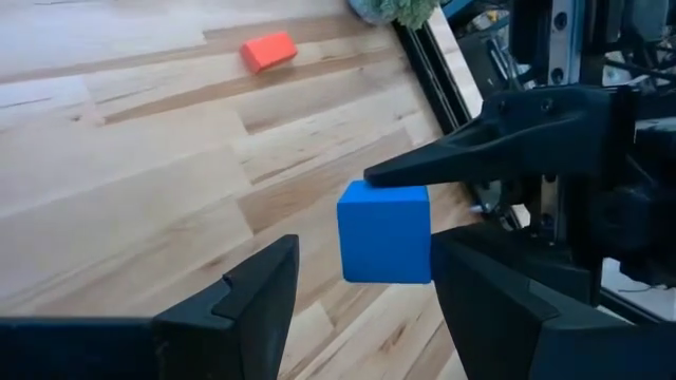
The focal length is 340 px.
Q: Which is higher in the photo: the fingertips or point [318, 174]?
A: Point [318, 174].
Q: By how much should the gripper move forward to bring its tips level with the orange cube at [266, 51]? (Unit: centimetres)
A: 29.8
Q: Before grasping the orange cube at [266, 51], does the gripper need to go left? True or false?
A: True.
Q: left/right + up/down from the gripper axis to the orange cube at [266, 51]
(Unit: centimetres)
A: left 9.0 and up 7.4
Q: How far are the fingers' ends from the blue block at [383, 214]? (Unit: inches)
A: 0.5
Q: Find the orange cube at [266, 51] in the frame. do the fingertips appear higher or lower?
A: Lower.
